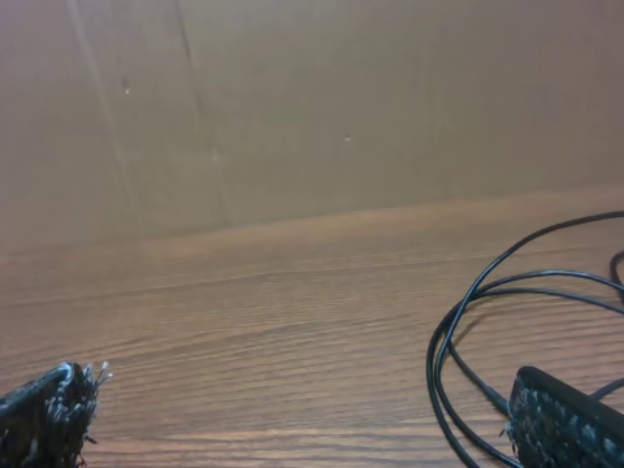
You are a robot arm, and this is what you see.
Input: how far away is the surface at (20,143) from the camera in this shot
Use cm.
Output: 60.9 cm
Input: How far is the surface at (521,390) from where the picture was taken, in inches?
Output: 3.7 in
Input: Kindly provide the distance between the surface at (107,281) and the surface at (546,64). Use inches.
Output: 25.1 in
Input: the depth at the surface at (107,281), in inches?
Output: 21.8 in
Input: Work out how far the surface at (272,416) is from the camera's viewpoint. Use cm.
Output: 31.8 cm
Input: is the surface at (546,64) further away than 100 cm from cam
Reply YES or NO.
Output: NO
